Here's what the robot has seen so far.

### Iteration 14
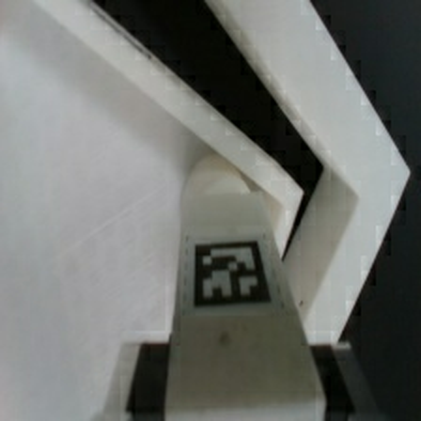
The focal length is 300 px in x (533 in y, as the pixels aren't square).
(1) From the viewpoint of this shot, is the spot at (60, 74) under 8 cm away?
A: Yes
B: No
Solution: B
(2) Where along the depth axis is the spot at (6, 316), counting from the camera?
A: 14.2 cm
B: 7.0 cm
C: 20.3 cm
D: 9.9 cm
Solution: A
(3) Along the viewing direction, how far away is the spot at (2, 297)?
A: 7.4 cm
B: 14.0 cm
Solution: B

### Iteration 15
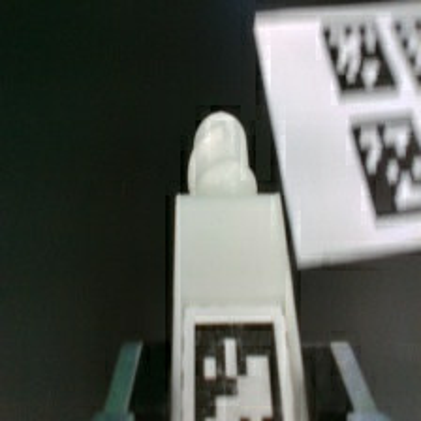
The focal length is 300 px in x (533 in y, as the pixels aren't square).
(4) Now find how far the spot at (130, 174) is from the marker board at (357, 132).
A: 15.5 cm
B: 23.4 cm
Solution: A
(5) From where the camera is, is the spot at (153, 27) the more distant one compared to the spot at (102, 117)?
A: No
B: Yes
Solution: B

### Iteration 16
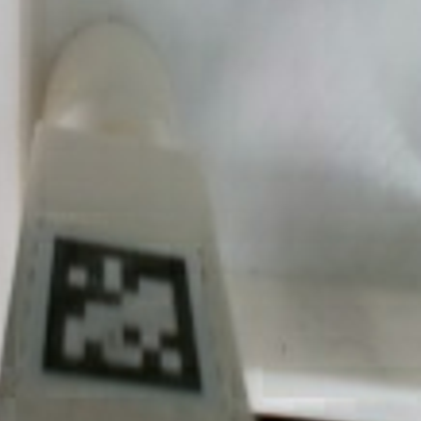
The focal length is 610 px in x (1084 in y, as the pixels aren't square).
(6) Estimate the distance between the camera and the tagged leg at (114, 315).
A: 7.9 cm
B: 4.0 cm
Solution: A
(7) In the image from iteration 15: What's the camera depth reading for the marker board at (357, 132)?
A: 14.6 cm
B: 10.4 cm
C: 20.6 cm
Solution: C
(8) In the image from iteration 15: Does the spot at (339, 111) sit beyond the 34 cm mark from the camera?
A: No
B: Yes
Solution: A
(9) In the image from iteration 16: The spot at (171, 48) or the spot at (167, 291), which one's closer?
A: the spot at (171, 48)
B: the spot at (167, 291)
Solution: B
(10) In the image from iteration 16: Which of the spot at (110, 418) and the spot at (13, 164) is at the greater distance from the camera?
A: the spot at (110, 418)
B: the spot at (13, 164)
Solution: B
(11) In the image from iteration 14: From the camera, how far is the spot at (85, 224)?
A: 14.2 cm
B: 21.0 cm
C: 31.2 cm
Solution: A
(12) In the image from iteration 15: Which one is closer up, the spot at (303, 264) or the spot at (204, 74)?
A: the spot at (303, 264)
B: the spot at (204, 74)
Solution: A
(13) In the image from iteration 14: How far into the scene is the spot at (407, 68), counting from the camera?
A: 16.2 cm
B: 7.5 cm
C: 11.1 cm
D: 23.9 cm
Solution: A
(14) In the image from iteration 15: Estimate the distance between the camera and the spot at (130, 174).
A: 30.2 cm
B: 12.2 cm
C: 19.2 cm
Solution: C
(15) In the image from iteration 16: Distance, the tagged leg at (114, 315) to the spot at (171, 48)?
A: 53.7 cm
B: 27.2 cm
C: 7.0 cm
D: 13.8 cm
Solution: C
